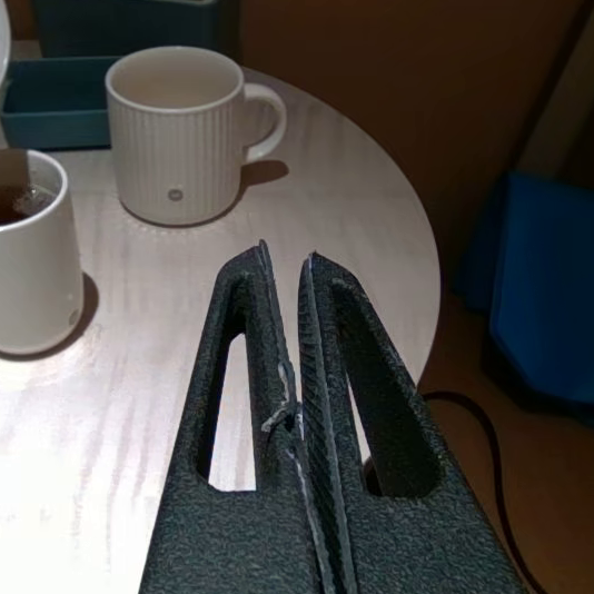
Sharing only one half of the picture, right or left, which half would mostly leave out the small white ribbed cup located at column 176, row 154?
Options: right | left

right

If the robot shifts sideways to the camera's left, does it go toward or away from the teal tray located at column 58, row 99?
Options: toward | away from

toward

